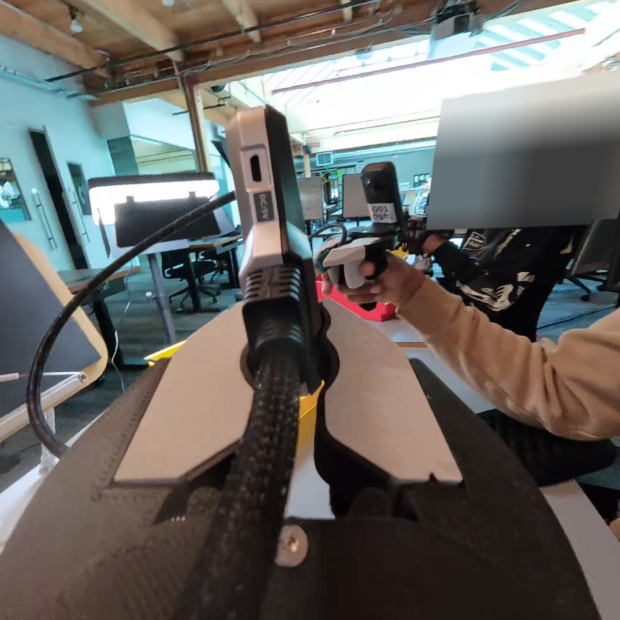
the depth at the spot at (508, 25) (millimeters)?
The depth is 4562 mm.
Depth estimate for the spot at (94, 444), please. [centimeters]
Approximately 6.5 cm.
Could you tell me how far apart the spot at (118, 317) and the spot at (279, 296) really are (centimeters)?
I get 426.8 cm.
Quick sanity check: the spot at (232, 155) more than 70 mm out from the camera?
yep
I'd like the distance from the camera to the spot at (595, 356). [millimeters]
Maybe 418 mm.
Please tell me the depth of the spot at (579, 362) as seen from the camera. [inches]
It's roughly 17.0 in from the lens.
